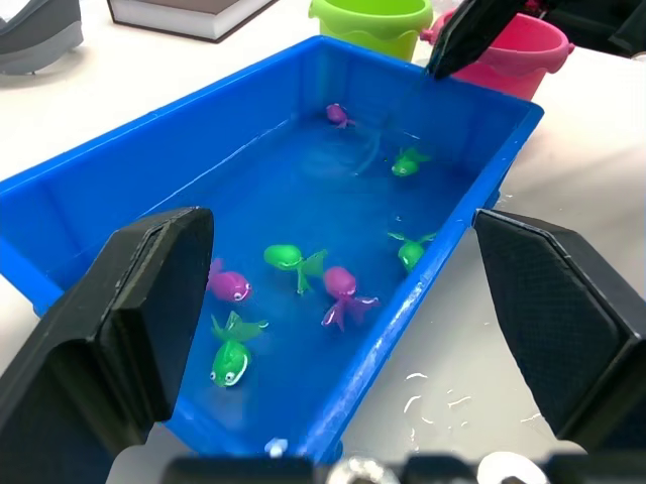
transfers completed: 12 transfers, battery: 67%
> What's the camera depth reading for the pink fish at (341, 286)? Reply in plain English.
It's 22.2 centimetres away.
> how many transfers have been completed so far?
12 transfers
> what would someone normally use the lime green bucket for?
it's normally used for holding or carrying things like water, sand or small toys.
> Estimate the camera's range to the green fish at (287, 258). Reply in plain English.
Close to 23.4 centimetres.
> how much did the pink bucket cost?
can't tell that from a photo
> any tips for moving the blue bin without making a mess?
keep it level and go slowly
